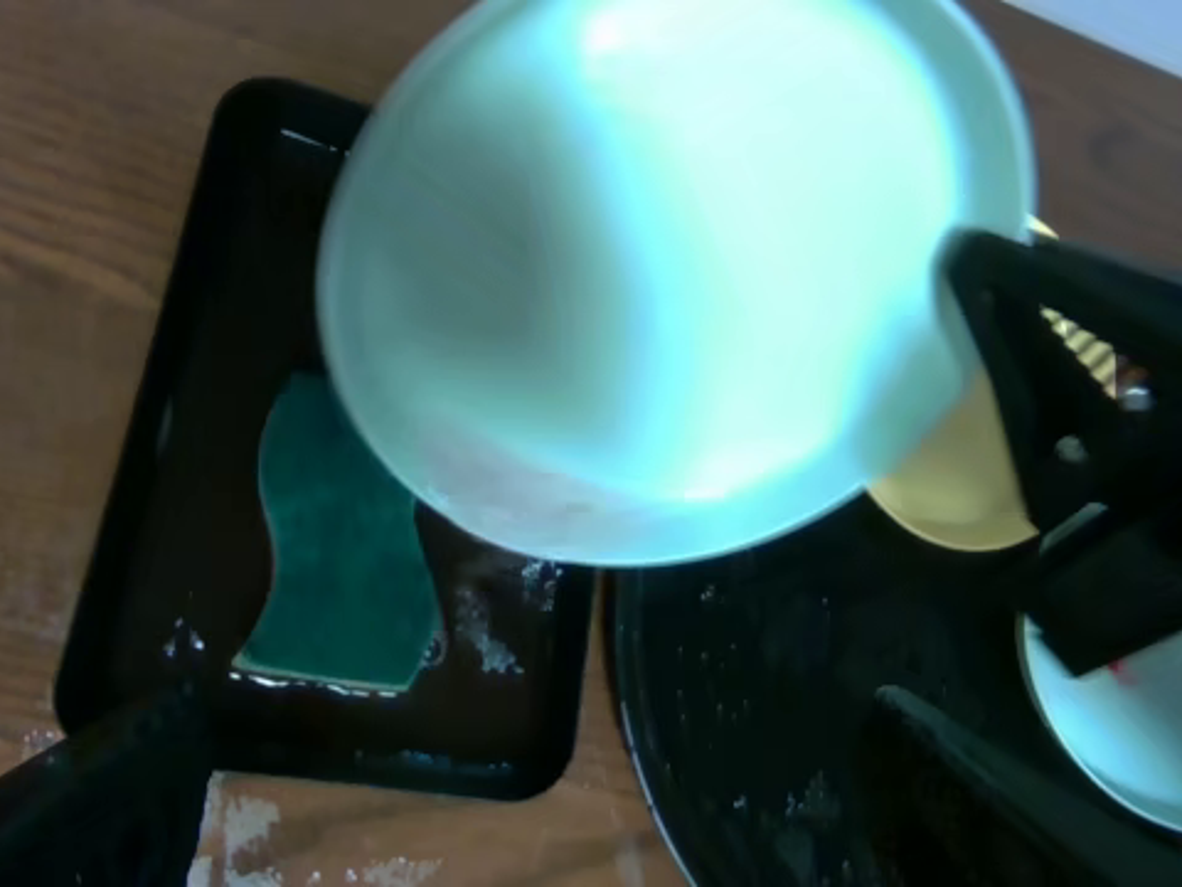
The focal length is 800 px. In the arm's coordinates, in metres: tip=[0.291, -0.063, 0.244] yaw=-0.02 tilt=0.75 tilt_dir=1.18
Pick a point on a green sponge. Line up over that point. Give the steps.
Green sponge: pixel (338, 555)
Where the gripper would land: (339, 663)
Offset right in the picture ≈ -0.004 m
Offset up in the picture ≈ 0.042 m
Picture right, in the arm's axes = (cos(yaw), sin(yaw)) = (cos(-0.02), sin(-0.02)) = (1.000, -0.020)
Picture up, in the arm's axes = (-sin(yaw), cos(yaw)) = (0.020, 1.000)
Move = offset right × picture right + offset up × picture up = -0.004 × (1.000, -0.020) + 0.042 × (0.020, 1.000) = (-0.003, 0.042) m
Goal = tip + move = (0.291, -0.063) + (-0.003, 0.042) = (0.288, -0.021) m
Distance to move = √((-0.003)² + 0.042²) = 0.042 m
Lined up before the move (within 0.02 m)? 0.042 ≥ 0.02, so no
